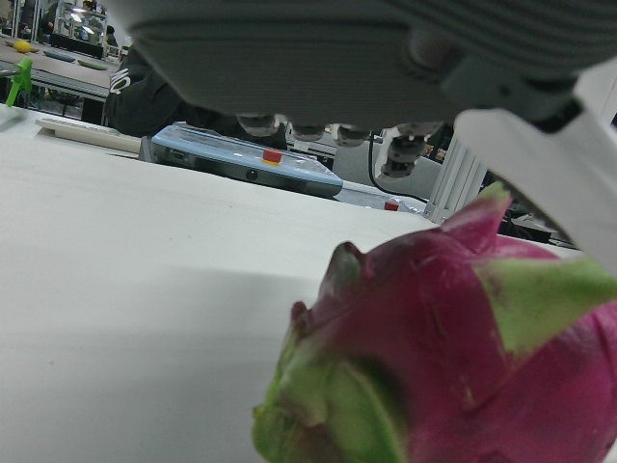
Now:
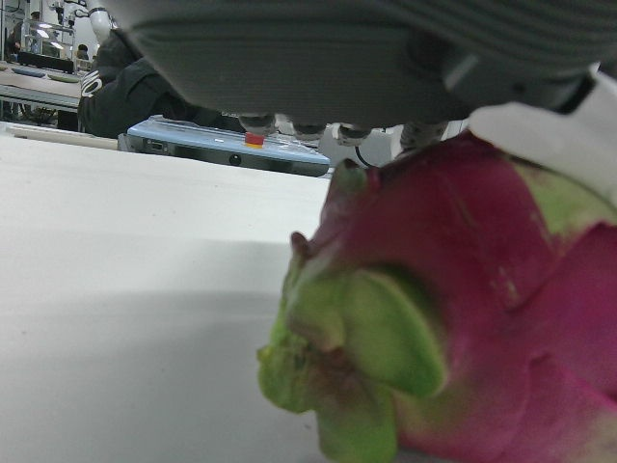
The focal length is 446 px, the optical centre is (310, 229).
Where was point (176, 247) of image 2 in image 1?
[190, 277]
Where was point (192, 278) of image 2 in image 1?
[201, 313]
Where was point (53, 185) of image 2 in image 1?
[81, 201]
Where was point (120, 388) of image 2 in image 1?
[134, 427]
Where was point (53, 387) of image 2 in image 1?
[77, 422]
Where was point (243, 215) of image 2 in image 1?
[254, 242]
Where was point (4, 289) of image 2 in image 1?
[37, 318]
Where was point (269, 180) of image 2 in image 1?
[282, 201]
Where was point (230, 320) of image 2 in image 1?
[233, 362]
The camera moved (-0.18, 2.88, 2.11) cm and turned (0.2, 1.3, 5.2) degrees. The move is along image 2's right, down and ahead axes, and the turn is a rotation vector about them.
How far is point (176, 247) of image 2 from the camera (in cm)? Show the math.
Match in image 1: (190, 277)
Lens distortion: small
With the camera's turn undone = (190, 277) rotated by (-0.2, -1.3, -5.2) degrees = (184, 290)
Parallax in y = 290 - 247 = 43 px
Pixels from centre = 290 - 229 = 61 px
Depth = (focal length * move down - pixels from centre * move ahead) / parallax = (446 * 2.88 - 61 * 2.11) / 43 = (1284.48 - 128.71) / 43 = 1155.77 / 43 = 26.9 cm
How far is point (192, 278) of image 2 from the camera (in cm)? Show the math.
Match in image 1: (201, 313)
Lens distortion: small
With the camera's turn undone = (201, 313) rotated by (-0.2, -1.3, -5.2) degrees = (198, 325)
Parallax in y = 325 - 278 = 47 px
Pixels from centre = 325 - 229 = 96 px
Depth = (focal length * move down - pixels from centre * move ahead) / parallax = (446 * 2.88 - 96 * 2.11) / 47 = (1284.48 - 202.56) / 47 = 1081.92 / 47 = 23.0 cm
